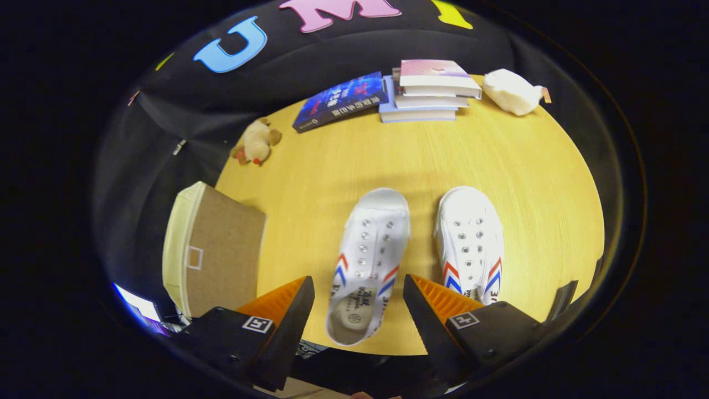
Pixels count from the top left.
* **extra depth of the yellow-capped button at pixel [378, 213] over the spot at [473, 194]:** not visible
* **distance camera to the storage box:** 222 mm
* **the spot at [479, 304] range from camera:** 78 mm
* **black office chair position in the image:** no black office chair in this image
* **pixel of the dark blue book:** [341, 101]
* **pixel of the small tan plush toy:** [256, 142]
